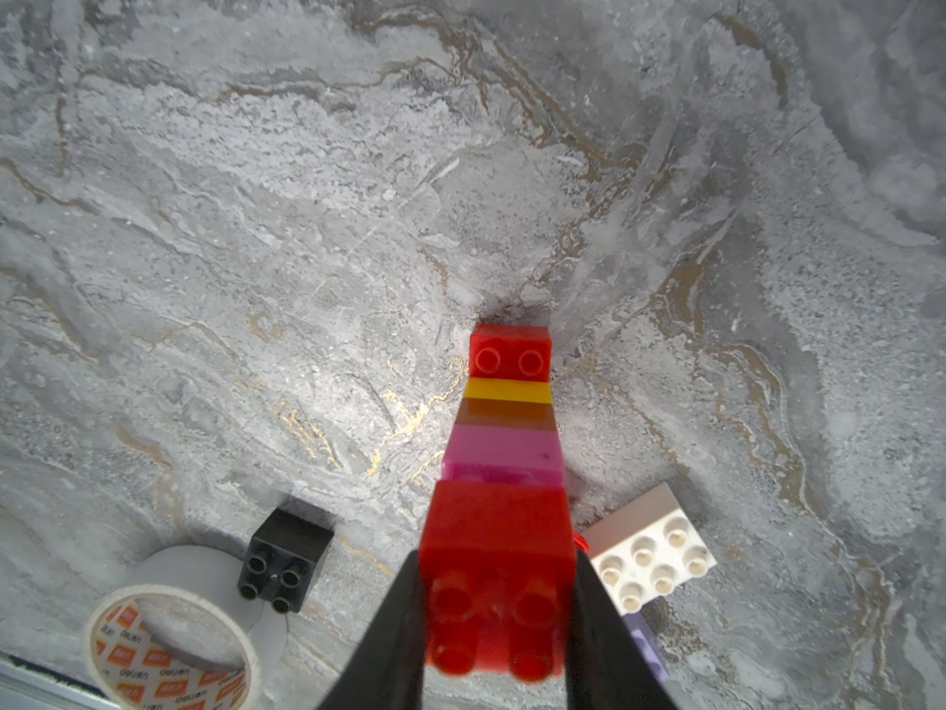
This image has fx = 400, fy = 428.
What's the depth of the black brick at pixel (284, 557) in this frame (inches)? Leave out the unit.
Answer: 6.9
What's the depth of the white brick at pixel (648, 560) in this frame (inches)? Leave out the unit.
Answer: 6.6
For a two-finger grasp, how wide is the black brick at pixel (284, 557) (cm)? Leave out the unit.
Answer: 3.0
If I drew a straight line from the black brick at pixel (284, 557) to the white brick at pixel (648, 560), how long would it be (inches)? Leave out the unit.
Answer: 6.3
